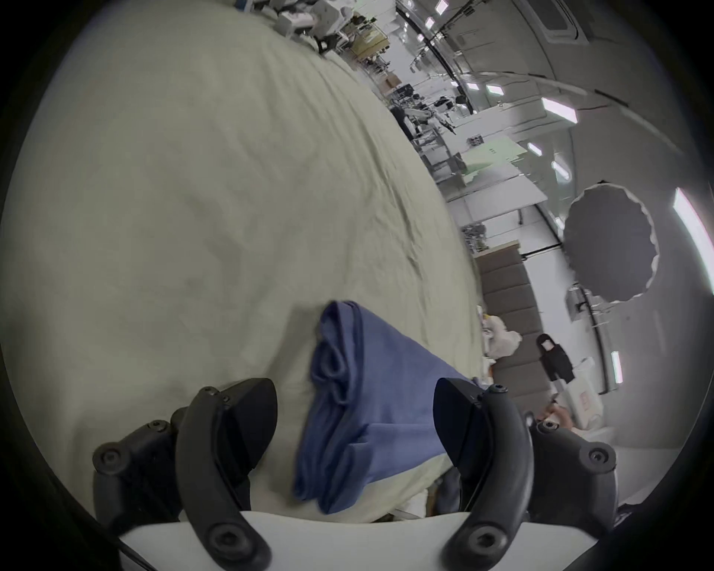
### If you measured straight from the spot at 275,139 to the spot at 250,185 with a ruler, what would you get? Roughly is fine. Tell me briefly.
I get 5 centimetres.

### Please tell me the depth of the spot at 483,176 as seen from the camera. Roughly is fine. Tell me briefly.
I'd say 308 centimetres.

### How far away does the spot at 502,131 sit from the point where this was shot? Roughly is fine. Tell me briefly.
About 370 centimetres from the camera.

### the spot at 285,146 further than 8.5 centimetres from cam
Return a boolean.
true

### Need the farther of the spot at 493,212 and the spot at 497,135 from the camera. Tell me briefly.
The spot at 497,135 is further away.

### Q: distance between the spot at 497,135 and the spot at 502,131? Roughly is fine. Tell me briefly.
They're about 22 centimetres apart.

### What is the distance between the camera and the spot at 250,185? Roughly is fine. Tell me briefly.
Maybe 9 centimetres.

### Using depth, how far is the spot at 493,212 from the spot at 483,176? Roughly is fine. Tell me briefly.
That's roughly 123 centimetres.

